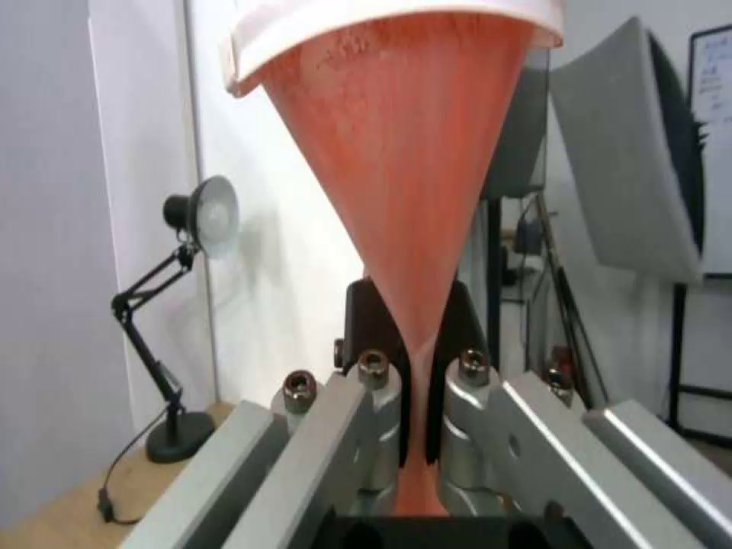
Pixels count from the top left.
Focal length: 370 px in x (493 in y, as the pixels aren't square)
how far away is the point at x=115, y=179 from the camera in this shot
Use a full sentence. -> From where the picture was taken, the point at x=115, y=179 is about 111.5 cm away.
How far does the camera sit from the point at x=111, y=436? Use a full sentence. -> The point at x=111, y=436 lies at roughly 116.9 cm from the camera.
How far is the point at x=224, y=336 from where the picture was taken? Use a full sentence. -> The range from the camera to the point at x=224, y=336 is 100.5 cm.
What is the Euclidean distance between the point at x=111, y=436 and the point at x=644, y=306? Use a full sentence. -> The direct distance between the point at x=111, y=436 and the point at x=644, y=306 works out to 296.8 cm.
Report the depth value at the point at x=103, y=393. Use a full sentence. -> Along the camera's viewing axis, the point at x=103, y=393 is 114.1 cm out.
From where this photo was taken, how far away is the point at x=56, y=400? Use a full sentence. -> Seen from the camera, the point at x=56, y=400 lies at a depth of 103.6 cm.
How much distance lies between the point at x=149, y=169 and the point at x=56, y=400, point to point? Use a full sentence. -> From the point at x=149, y=169 to the point at x=56, y=400 it is 55.0 cm.
Measure the point at x=103, y=393 to the point at x=115, y=179, straight line. Use a full sentence. -> The point at x=103, y=393 and the point at x=115, y=179 sit about 49.5 cm from each other.
